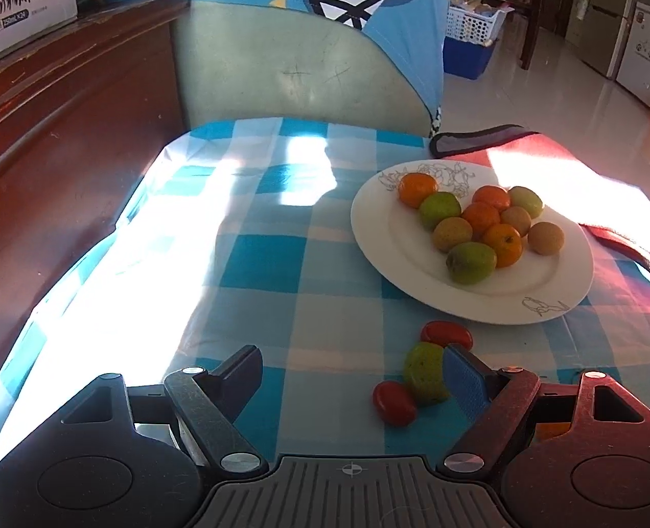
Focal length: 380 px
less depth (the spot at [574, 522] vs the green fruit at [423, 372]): the spot at [574, 522]
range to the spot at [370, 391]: 206mm
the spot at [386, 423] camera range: 192mm
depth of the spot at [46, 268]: 233mm
